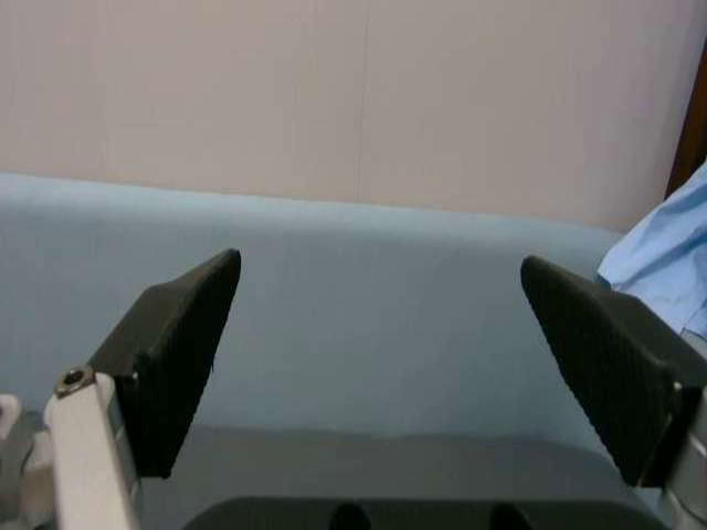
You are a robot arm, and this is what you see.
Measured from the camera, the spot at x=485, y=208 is 0.833 metres away.
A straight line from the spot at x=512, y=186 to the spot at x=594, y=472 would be 0.483 metres long.
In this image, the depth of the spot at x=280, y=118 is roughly 0.778 metres.
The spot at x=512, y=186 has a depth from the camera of 0.822 metres.
